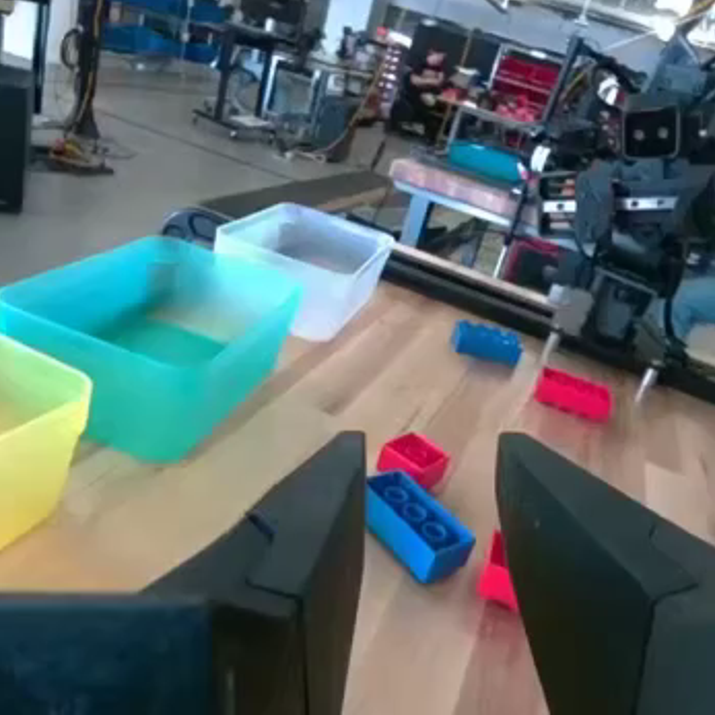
camera image wise should i go up or down to be aiming at the blue brick near (415, 528) -> Down
Say how far the tool tip is from the red block near (411, 454). -> 30.1 centimetres
remaining fingertip advance to the blue brick near (415, 528)? -> 19.4 centimetres
